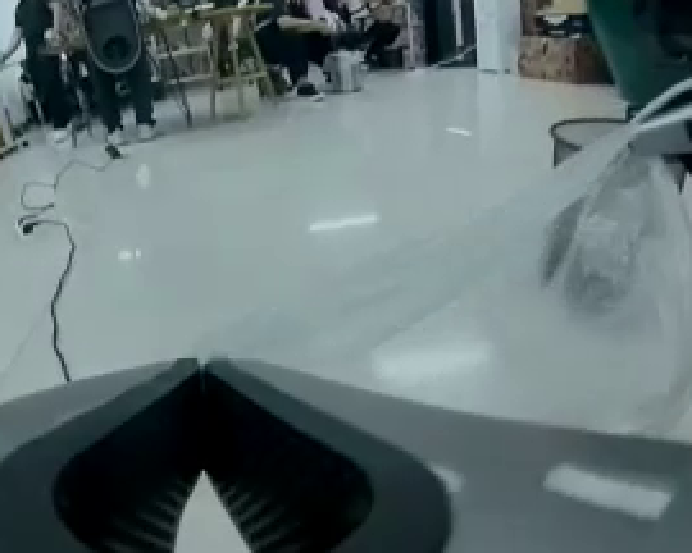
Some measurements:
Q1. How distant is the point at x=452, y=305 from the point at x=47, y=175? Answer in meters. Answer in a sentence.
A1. A string stretched from the point at x=47, y=175 to the point at x=452, y=305 would measure 2.00 m.

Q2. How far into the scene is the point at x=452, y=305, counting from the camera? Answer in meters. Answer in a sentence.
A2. The photo places the point at x=452, y=305 at a depth of 0.71 m.

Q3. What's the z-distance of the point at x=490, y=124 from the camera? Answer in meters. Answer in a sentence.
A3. The distance between the camera and the point at x=490, y=124 comes out to 1.71 m.

